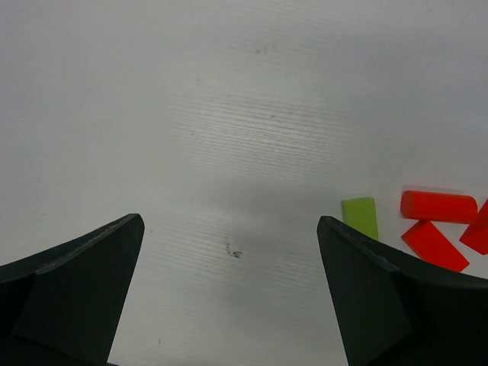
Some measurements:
Prompt: Is the Euclidean distance from the gripper fingertips to the red block near (429,206) at most 400 millimetres? Reply YES or NO.
Response: YES.

Prompt: Sideways direction to move the gripper toward the lime-green block near (358,210)?
Response: Right.

Prompt: Along the gripper's pointing axis, does a displacement of 150 millimetres bring the fingertips beyond the plane level with the lime-green block near (358,210)? Reply YES or NO.
Response: YES.

